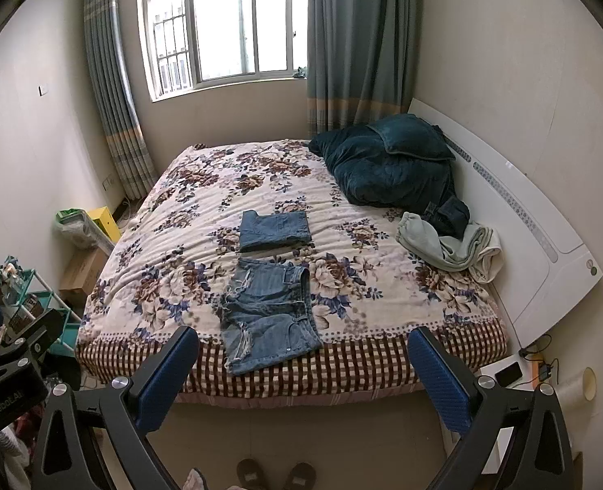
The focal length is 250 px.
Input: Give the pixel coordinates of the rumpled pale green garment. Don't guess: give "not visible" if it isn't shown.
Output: [447, 244]
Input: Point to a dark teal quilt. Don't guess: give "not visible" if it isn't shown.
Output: [390, 167]
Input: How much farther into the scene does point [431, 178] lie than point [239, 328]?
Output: Approximately 35.6 cm.
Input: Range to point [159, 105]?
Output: Approximately 167.1 cm.
